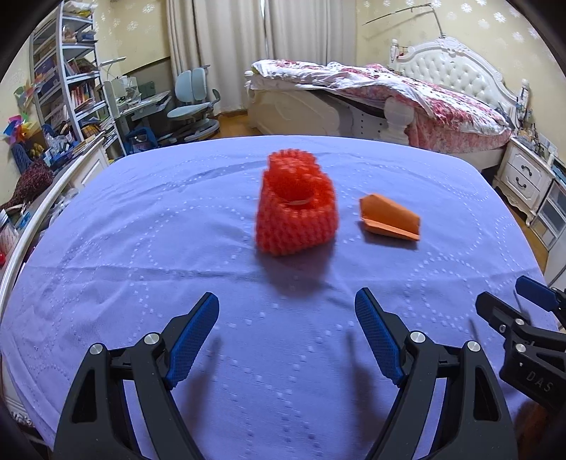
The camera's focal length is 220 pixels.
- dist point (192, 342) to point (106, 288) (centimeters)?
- 13.6 centimeters
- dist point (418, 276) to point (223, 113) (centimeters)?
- 290.6 centimeters
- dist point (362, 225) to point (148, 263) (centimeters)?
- 19.3 centimeters
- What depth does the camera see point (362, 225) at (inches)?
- 7.2 inches
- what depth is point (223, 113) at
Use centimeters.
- 238.3 centimeters
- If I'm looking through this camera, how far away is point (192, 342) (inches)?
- 3.3 inches
